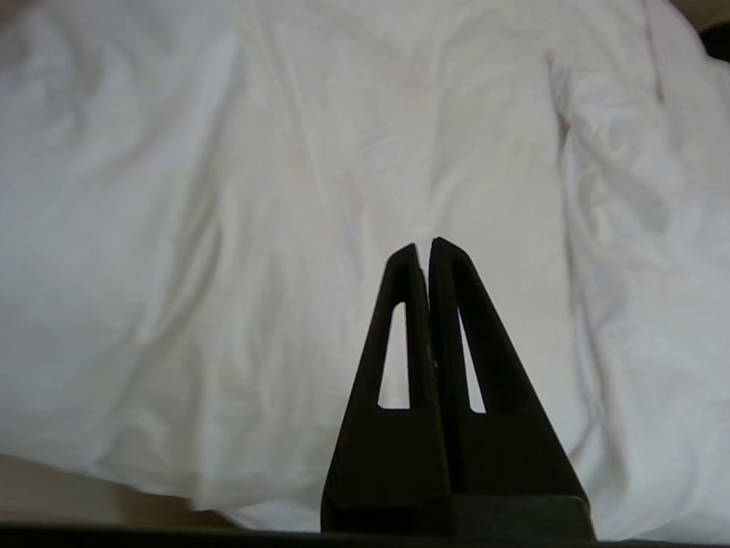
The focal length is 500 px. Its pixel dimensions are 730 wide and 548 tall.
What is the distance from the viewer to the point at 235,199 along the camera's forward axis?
1.649 ft

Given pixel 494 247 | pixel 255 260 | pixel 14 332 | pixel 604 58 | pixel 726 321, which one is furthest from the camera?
pixel 604 58

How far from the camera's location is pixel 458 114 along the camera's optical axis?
731 mm

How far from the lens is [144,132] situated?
1.534 ft

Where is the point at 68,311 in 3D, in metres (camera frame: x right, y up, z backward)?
(-0.252, -0.032, -0.426)

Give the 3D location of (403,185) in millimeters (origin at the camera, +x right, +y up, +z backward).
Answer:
(48, 110, -613)

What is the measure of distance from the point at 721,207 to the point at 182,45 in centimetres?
98.0

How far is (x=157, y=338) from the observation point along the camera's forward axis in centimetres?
46.8

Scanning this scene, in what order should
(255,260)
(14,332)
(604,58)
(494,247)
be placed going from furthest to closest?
(604,58)
(494,247)
(255,260)
(14,332)

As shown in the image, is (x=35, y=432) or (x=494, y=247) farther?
(x=494, y=247)

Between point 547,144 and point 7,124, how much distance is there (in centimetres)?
76.5

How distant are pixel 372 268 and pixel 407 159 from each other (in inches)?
6.57

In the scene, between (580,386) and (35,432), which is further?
(580,386)

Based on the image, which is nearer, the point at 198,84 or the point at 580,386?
the point at 198,84

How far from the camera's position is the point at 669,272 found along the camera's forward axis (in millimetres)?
810

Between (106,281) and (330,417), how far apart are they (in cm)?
26.0

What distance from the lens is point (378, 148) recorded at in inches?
23.91

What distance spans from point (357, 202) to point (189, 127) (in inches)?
7.63

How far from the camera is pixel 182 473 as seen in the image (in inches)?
21.08

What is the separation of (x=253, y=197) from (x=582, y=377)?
0.527 meters

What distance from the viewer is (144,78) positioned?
18.45 inches

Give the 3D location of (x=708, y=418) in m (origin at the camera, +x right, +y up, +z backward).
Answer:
(0.566, -0.238, -0.784)

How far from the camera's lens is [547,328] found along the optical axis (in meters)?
0.699
